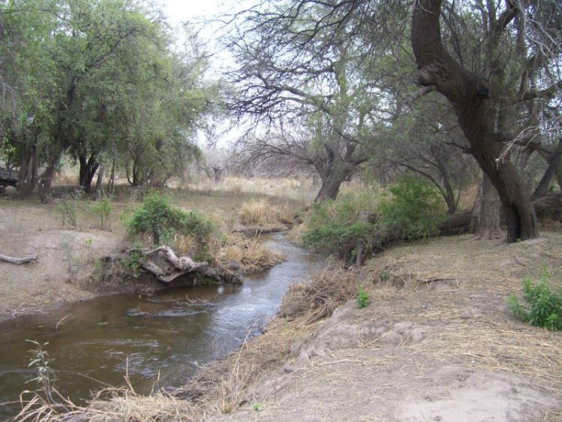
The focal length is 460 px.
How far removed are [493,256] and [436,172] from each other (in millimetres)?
6128

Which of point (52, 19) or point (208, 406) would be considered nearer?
point (208, 406)

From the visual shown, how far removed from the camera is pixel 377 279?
847 centimetres

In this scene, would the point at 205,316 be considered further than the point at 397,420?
Yes

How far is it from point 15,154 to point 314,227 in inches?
510

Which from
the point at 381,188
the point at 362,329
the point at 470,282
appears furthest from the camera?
the point at 381,188

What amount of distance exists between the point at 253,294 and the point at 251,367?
16.5 ft

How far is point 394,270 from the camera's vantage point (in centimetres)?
841

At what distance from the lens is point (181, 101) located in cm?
1732

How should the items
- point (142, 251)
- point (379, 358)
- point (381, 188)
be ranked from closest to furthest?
point (379, 358) < point (142, 251) < point (381, 188)

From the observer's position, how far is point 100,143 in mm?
15349

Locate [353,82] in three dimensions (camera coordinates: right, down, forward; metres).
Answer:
(1.82, -3.25, 11.69)

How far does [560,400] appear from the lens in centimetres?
307

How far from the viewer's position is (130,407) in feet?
13.2

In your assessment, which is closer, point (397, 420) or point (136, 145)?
point (397, 420)

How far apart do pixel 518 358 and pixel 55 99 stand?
13398mm

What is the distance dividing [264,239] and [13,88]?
10021 millimetres

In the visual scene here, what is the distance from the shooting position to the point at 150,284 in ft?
35.8

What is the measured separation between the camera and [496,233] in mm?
9653

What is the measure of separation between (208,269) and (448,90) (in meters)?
7.01

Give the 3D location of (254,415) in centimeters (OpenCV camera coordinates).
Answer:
(-20, 154, 348)

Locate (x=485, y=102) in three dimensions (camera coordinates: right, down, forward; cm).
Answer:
(346, -184, 785)

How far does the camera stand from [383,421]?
117 inches
